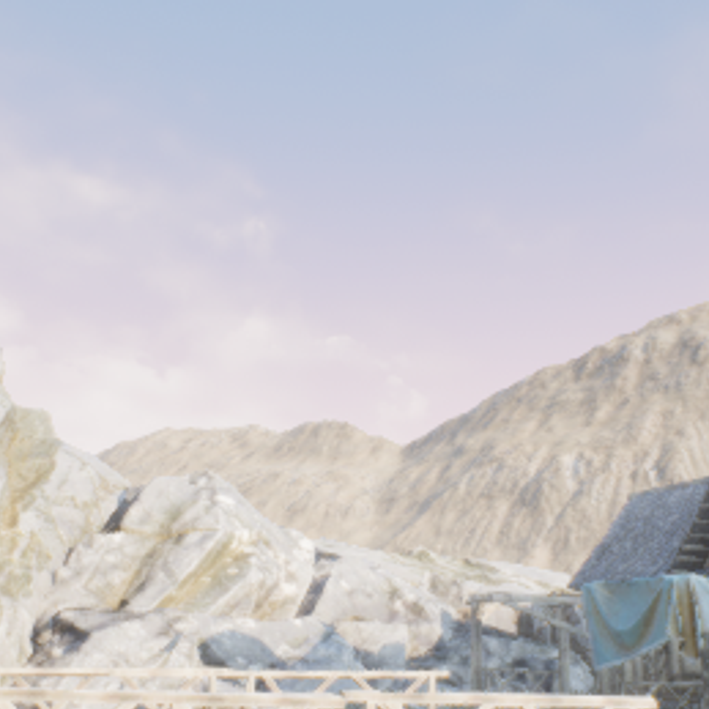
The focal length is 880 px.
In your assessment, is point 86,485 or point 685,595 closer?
point 685,595

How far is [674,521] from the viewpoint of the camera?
25.0 m

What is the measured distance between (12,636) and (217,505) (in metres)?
8.56

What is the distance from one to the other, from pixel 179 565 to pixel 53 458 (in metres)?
7.28

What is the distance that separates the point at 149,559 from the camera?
2763cm

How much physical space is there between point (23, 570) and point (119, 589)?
2.88 metres

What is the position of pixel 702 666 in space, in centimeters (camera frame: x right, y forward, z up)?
(809, 2031, -738)

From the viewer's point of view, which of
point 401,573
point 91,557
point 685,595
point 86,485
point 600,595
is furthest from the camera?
point 401,573

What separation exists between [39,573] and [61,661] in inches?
161

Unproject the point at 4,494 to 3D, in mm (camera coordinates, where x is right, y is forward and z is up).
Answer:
(-11149, 27379, -4559)

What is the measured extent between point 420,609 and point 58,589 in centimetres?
1252

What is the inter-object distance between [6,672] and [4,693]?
4256 mm

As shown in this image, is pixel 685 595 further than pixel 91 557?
No

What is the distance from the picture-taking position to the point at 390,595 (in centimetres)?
3165

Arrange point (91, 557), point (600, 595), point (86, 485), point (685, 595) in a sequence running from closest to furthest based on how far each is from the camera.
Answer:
point (685, 595) → point (600, 595) → point (91, 557) → point (86, 485)

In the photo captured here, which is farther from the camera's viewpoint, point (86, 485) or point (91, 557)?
point (86, 485)

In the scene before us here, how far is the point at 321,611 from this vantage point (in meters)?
28.6

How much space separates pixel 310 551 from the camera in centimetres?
3092

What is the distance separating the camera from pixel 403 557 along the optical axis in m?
44.8

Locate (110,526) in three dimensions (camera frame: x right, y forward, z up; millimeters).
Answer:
(-8564, 30237, -6181)

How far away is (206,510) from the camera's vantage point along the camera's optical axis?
29563 millimetres

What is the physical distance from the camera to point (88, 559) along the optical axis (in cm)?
2712

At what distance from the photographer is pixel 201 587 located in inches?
1055
